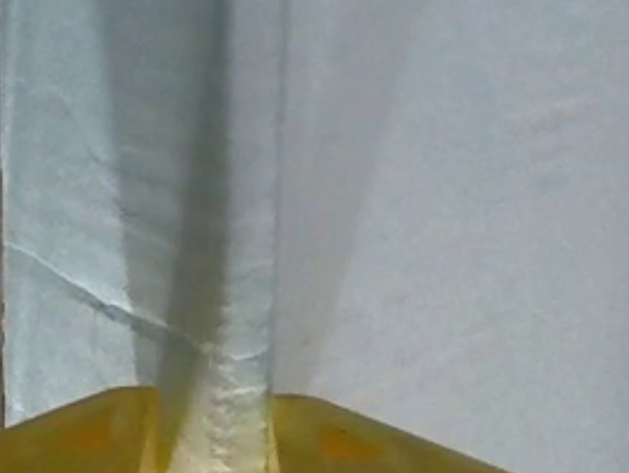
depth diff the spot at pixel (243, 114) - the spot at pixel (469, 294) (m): -0.04
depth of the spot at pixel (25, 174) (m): 0.11
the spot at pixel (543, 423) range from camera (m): 0.15
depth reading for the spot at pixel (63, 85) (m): 0.10
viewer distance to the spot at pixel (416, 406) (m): 0.12
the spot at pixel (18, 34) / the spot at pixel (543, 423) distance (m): 0.09
